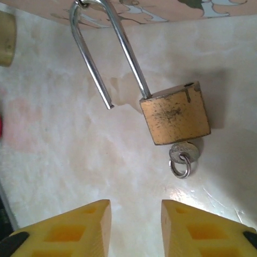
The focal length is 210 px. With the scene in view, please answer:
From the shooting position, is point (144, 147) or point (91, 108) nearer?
point (144, 147)

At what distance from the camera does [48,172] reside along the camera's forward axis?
0.265 m

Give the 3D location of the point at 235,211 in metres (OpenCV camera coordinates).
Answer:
(0.051, 0.040, 0.097)

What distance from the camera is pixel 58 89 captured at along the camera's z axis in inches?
9.58

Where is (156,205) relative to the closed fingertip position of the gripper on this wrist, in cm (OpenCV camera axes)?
(1.4, 1.3, 4.1)

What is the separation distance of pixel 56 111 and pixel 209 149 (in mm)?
188

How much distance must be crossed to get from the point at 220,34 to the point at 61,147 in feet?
0.626

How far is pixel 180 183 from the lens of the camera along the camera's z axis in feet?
0.396

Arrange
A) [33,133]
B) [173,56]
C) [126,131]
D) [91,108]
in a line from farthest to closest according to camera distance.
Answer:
[33,133] > [91,108] > [126,131] > [173,56]

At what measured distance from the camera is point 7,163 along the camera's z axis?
1.370 ft

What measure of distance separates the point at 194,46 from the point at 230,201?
8.3 cm

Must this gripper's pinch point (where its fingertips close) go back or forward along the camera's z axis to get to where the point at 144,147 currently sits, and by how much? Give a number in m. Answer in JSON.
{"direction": "forward", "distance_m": 0.049}

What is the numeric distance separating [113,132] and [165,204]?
0.092 meters

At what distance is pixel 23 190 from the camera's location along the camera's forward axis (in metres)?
0.341

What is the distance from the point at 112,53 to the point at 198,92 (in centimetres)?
9.7

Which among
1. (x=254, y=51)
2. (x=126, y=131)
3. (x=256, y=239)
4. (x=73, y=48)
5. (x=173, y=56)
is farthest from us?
(x=73, y=48)

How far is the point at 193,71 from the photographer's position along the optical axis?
11.5 cm

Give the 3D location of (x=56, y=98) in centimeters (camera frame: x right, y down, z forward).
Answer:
(-8.3, -3.4, 24.7)

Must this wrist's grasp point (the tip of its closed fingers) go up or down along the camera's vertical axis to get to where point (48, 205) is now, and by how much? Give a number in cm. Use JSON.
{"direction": "down", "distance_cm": 6.0}

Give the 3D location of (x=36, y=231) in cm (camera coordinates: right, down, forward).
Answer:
(-2.8, 3.2, 6.5)

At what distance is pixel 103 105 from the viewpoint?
176 mm

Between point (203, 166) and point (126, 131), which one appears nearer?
point (203, 166)

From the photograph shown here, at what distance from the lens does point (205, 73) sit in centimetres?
10.9

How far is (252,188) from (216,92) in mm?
49

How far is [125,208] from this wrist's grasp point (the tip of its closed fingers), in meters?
0.067

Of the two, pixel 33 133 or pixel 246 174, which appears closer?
pixel 246 174

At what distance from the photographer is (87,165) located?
0.195m
